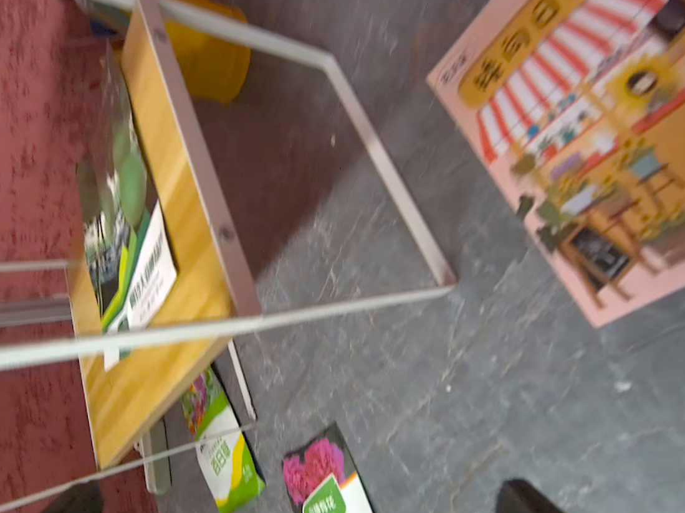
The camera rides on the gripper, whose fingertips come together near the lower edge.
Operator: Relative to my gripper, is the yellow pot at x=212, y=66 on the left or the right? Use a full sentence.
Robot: To center on the yellow pot at x=212, y=66, the arm must translate left.
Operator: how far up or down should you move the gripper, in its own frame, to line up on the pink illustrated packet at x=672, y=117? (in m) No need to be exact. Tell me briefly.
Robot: It's 0.06 m up.
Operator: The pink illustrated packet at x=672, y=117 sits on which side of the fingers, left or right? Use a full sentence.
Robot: Relative to my fingers, the pink illustrated packet at x=672, y=117 is on my right.
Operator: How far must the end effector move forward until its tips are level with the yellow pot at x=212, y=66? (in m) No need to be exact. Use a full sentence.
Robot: The along-axis distance from the fingertips to the yellow pot at x=212, y=66 works out to 0.40 m.
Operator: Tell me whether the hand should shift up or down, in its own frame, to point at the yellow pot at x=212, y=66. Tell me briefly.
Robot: It's up.
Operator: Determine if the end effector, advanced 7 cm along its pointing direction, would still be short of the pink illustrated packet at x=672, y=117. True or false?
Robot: True.
